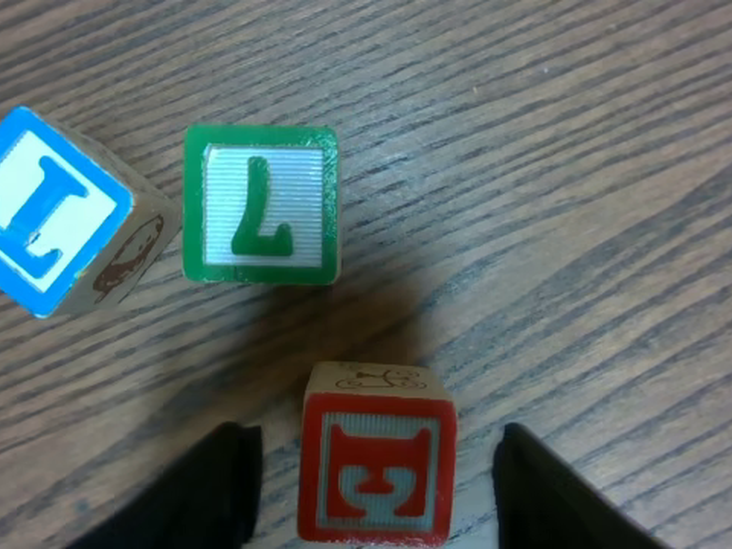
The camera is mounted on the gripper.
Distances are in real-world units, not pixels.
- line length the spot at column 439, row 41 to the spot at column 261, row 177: 2.5 inches.
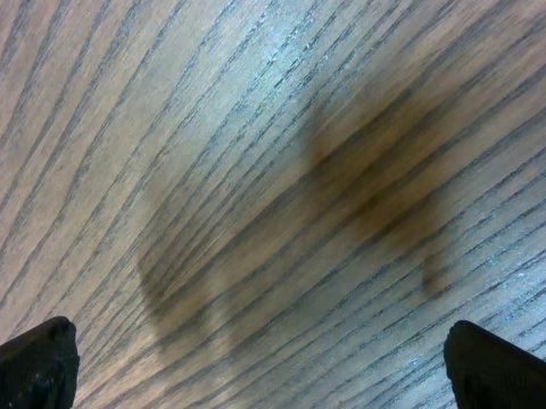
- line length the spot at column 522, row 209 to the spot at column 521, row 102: 1.1 inches.
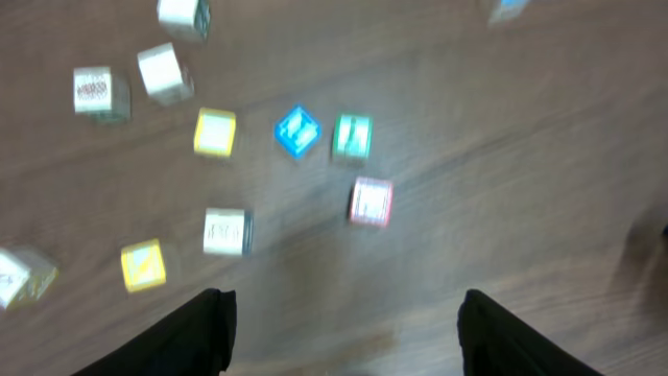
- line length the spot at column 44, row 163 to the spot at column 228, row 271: 7.5 inches.
